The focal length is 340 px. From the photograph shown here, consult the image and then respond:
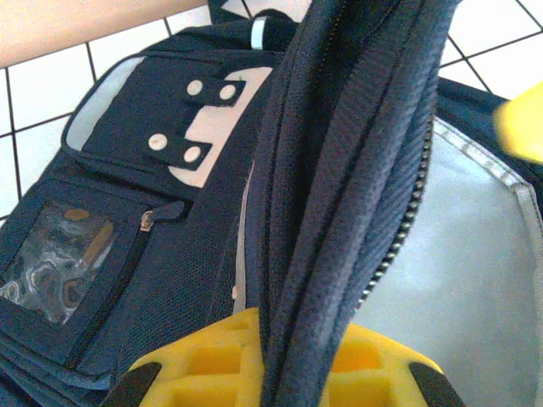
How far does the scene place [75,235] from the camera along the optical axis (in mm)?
259

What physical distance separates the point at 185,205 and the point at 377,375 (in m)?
0.20

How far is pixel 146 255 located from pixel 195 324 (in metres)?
0.10

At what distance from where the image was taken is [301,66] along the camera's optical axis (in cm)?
7.8

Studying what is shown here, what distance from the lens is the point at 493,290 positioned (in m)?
0.23

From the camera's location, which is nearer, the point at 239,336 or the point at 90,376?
the point at 239,336

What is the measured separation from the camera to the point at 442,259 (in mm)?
239

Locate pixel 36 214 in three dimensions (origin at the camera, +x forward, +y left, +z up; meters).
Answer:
(0.266, 0.187, -0.007)

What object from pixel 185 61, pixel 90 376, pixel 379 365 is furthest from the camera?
pixel 185 61

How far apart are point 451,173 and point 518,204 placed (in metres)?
0.05

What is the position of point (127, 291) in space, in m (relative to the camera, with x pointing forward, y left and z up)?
(0.232, 0.099, -0.060)

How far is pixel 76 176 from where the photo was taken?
0.28m

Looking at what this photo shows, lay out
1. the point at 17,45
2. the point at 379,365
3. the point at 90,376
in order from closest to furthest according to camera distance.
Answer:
the point at 379,365 < the point at 90,376 < the point at 17,45

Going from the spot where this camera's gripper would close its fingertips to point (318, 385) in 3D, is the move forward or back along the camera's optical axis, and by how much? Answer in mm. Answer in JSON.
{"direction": "back", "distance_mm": 40}

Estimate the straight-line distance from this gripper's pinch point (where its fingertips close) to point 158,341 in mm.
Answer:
98

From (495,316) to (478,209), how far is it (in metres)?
0.07

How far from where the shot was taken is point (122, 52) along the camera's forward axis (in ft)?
1.31

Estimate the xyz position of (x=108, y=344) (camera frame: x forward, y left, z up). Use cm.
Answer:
(21.9, 10.7, -9.2)

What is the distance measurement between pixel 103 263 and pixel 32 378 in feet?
0.28

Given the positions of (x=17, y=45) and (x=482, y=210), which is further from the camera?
(x=17, y=45)

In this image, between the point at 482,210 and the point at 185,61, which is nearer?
the point at 482,210

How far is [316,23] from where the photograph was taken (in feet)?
0.25

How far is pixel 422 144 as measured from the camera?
5.6 cm

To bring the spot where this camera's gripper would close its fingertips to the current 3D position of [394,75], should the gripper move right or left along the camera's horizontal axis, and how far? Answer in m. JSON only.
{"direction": "right", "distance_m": 0.020}

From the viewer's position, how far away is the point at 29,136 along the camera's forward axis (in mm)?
367

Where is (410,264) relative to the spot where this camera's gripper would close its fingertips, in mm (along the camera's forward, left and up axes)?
(145, -99, -8)

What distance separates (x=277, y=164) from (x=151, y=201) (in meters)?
0.20
